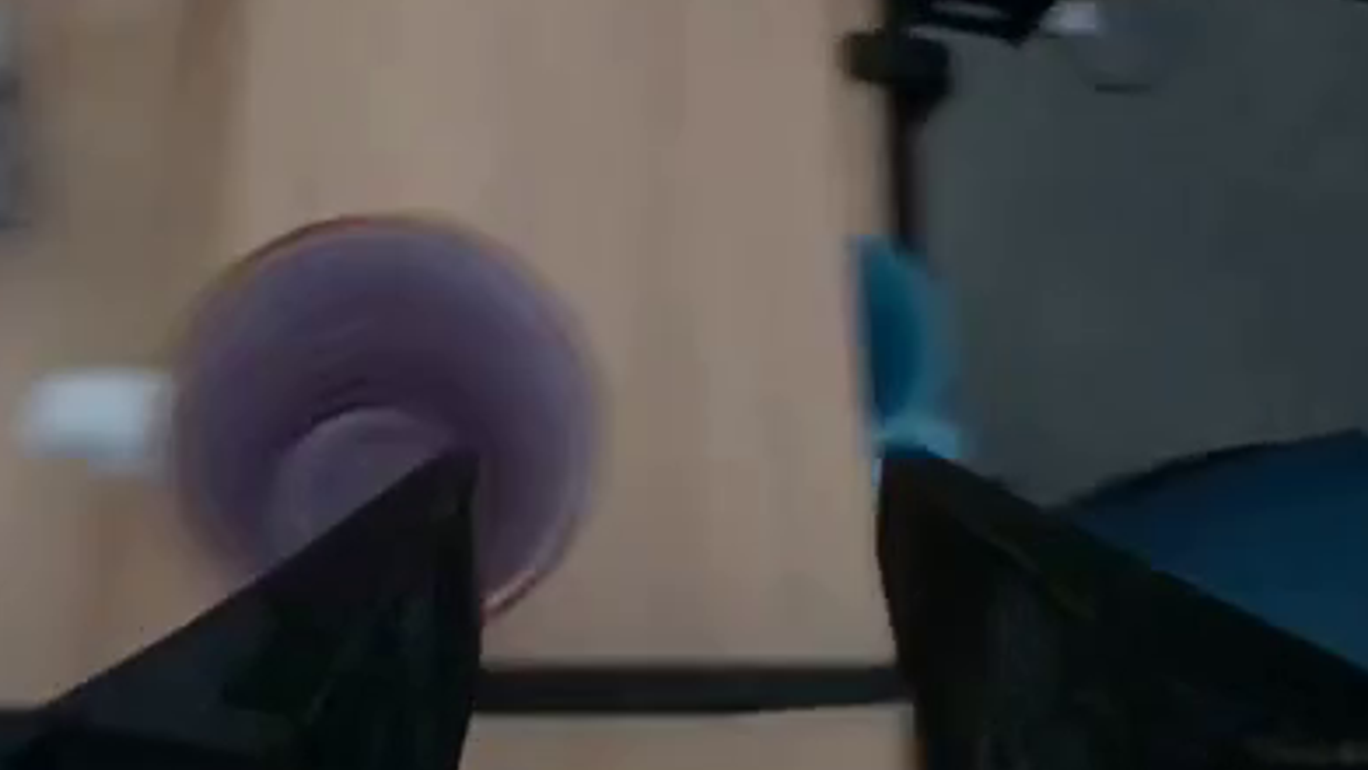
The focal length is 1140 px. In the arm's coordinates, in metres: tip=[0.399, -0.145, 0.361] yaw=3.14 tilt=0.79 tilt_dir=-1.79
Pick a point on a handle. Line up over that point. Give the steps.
Handle: pixel (89, 421)
Where the gripper would land: (435, 745)
Offset right in the image ≈ -0.090 m
Offset up in the image ≈ 0.049 m
Image right, in the arm's axes = (cos(yaw), sin(yaw)) = (cos(3.14), sin(3.14)) = (-1.000, 0.002)
Image up, in the arm's axes = (-sin(yaw), cos(yaw)) = (-0.002, -1.000)
Move = offset right × image right + offset up × image up = -0.090 × (-1.000, 0.002) + 0.049 × (-0.002, -1.000) = (0.090, -0.049) m
New position = tip + move = (0.399, -0.145) + (0.090, -0.049) = (0.489, -0.194) m
Length of the move = √(0.090² + (-0.049)²) = 0.102 m
Already lined up (within 0.02 m)? 0.102 ≥ 0.02, so no
